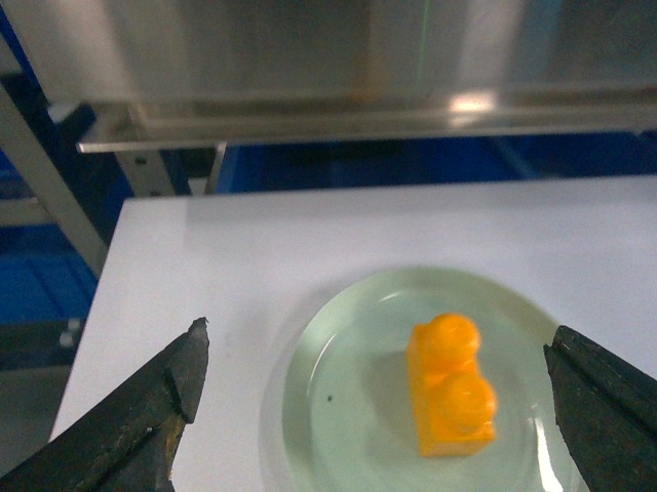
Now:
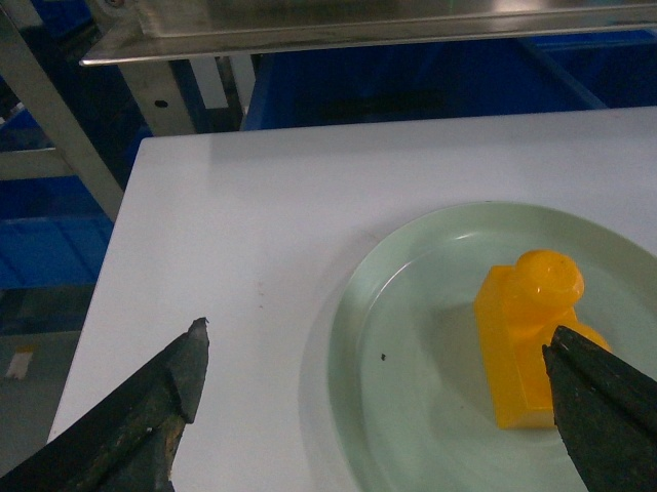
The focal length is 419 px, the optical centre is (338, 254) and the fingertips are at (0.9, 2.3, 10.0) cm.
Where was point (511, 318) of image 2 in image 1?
[428, 366]
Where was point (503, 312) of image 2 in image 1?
[422, 361]
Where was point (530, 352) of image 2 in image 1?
[441, 393]
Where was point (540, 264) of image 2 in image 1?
[447, 325]
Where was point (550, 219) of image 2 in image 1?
[469, 281]
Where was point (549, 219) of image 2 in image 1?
[468, 281]
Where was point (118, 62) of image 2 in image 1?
[111, 146]
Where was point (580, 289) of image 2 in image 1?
[477, 344]
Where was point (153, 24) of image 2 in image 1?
[140, 112]
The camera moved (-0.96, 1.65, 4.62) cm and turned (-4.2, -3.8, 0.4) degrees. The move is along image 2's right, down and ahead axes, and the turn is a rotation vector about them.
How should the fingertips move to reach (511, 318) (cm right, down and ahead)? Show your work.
Match in image 1: (428, 366)
Lens distortion: small
Without the rotation = (428, 366) rotated by (4.2, 3.8, -0.4) degrees = (456, 334)
Shift in x = 456 - 511 = -55 px
Pixels from centre = 456 - 338 = 118 px
Depth = (focal length * move right - pixels from centre * move ahead) / shift = (419 * (-0.96) - 118 * 4.62) / (-55) = (-402.24 - 545.16) / (-55) = -947.4 / (-55) = 17.2 cm
Right of the camera = (x - centre x) * depth / focal length = (511 - 338) * 17.2 / 419 = 7.1 cm
Down from the camera = (y - centre y) * depth / focal length = (318 - 254) * 17.2 / 419 = 2.6 cm
From the fingertips = (right, down, depth) - fingertips = (7.1, 2.6, 17.2) - (0.9, 2.3, 10.0) = (6.2, 0.3, 7.2) cm
Between the fingers? no
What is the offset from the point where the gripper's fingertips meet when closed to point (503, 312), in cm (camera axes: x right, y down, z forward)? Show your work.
Match in image 1: (422, 361)
Lens distortion: small
Without the rotation = (422, 361) rotated by (4.2, 3.8, -0.4) degrees = (450, 330)
Shift in x = 450 - 503 = -53 px
Pixels from centre = 450 - 338 = 112 px
Depth = (focal length * move right - pixels from centre * move ahead) / shift = (419 * (-0.96) - 112 * 4.62) / (-53) = (-402.24 - 517.44) / (-53) = -919.68 / (-53) = 17.4 cm
Right of the camera = (x - centre x) * depth / focal length = (503 - 338) * 17.4 / 419 = 6.9 cm
Down from the camera = (y - centre y) * depth / focal length = (312 - 254) * 17.4 / 419 = 2.4 cm
From the fingertips = (right, down, depth) - fingertips = (6.9, 2.4, 17.4) - (0.9, 2.3, 10.0) = (6.0, 0.1, 7.4) cm
Between the fingers? no
